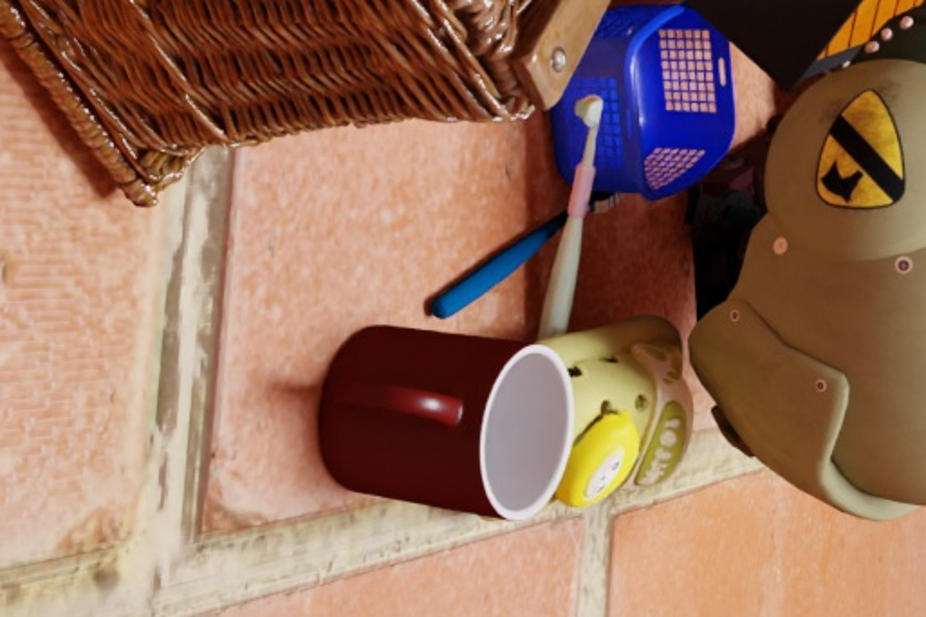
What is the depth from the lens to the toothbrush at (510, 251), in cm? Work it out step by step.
Opposite edges: (428, 315), (602, 194)
Real size parallel to the image plane ≈ 10.6 cm
Size in pixels = √((602 - 428)² + (315 - 194)²) = 212 px
Focal length ≈ 1660 px
Depth = focal length × real size / size in pixels = 1660 × 10.6 / 212 = 83.0 cm
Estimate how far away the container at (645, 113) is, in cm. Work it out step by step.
Opposite edges: (648, 5), (648, 200)
Real size parallel to the image plane ≈ 10.3 cm
Size in pixels = 200 - 5 = 195 px
Depth = focal length × real size / size in pixels = 1660 × 10.3 / 195 = 87.7 cm
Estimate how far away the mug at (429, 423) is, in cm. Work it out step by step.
Opposite edges: (317, 423), (571, 423)
Real size parallel to the image plane ≈ 10.6 cm
Size in pixels = 571 - 317 = 254 px
Depth = focal length × real size / size in pixels = 1660 × 10.6 / 254 = 69.3 cm
